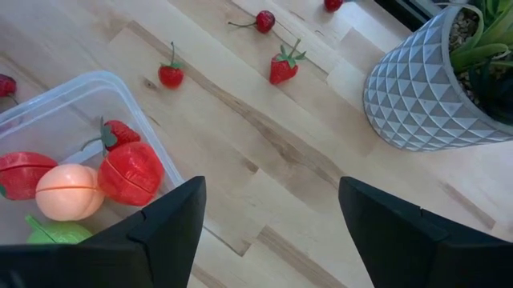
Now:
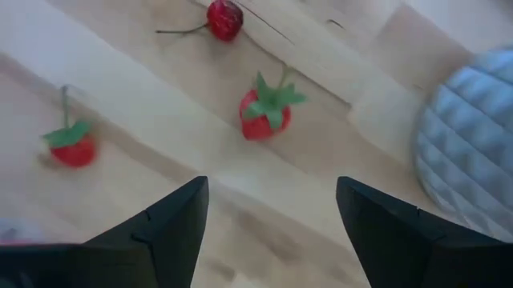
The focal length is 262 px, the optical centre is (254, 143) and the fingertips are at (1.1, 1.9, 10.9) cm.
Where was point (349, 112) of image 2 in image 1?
[327, 77]
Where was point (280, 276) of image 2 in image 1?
[286, 172]
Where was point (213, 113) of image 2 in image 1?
[253, 67]
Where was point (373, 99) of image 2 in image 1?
[340, 72]
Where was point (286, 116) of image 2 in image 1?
[296, 68]
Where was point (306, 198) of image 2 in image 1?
[304, 123]
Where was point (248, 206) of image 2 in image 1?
[268, 125]
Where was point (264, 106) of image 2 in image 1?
[286, 57]
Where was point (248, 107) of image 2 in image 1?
[276, 58]
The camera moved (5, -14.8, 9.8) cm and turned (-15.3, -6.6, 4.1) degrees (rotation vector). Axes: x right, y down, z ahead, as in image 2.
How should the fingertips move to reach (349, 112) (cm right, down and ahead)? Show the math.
In image 1: (327, 77)
Lens distortion: small
Without the rotation = (327, 77) rotated by (15.3, 6.6, -4.1) degrees = (363, -17)
Shift in y = -17 − 112 = -129 px
Pixels from centre = -17 − 143 = -160 px
Depth = (focal length × move down − pixels from centre × move ahead) ÷ shift = (262 × (-14.8) − (-160) × 9.8) ÷ (-129) = (-3877.6 − (-1568)) ÷ (-129) = -2309.6 ÷ (-129) = 17.9 cm
Right of the camera = (x − centre x) × depth ÷ focal length = (349 − 254) × 17.9 ÷ 262 = 6.5 cm
Down from the camera = (y − centre y) × depth ÷ focal length = (112 − 143) × 17.9 ÷ 262 = -2.1 cm
Offset = (right, down, depth) − fingertips = (6.5, -2.1, 17.9) − (1.1, 1.9, 10.9) = (5.4, -4.0, 7.0) cm
Between the fingers? no
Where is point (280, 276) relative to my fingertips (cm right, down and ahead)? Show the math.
In image 1: (286, 172)
Lens distortion: small
Without the rotation = (286, 172) rotated by (15.3, 6.6, -4.1) degrees = (317, 98)
Shift in y = 98 − 276 = -178 px
Pixels from centre = 98 − 143 = -45 px
Depth = (focal length × move down − pixels from centre × move ahead) ÷ shift = (262 × (-14.8) − (-45) × 9.8) ÷ (-178) = (-3877.6 − (-441)) ÷ (-178) = -3436.6 ÷ (-178) = 19.3 cm
Right of the camera = (x − centre x) × depth ÷ focal length = (280 − 254) × 19.3 ÷ 262 = 1.9 cm
Down from the camera = (y − centre y) × depth ÷ focal length = (276 − 143) × 19.3 ÷ 262 = 9.8 cm
Offset = (right, down, depth) − fingertips = (1.9, 9.8, 19.3) − (1.1, 1.9, 10.9) = (0.8, 7.9, 8.4) cm
Between the fingers? no
